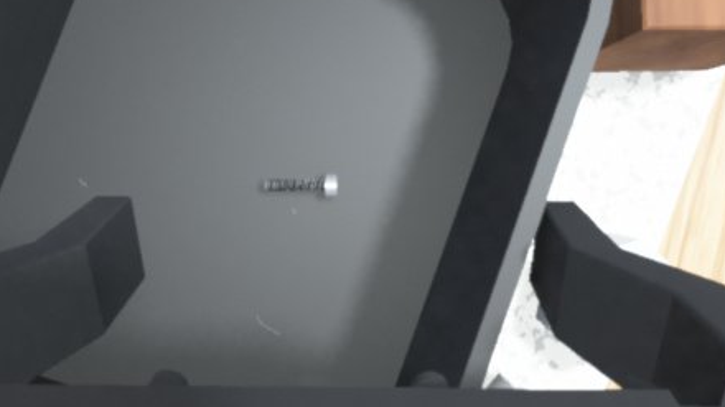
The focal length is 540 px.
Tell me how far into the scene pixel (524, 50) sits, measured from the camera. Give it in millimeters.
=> 158 mm
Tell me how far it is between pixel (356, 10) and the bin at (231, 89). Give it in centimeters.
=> 4.7 cm
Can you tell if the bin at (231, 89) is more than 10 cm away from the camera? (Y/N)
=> Y
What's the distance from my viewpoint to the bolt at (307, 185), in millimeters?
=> 167 mm
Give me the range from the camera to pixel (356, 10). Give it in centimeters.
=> 17.1 cm
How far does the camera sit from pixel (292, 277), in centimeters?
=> 17.4 cm
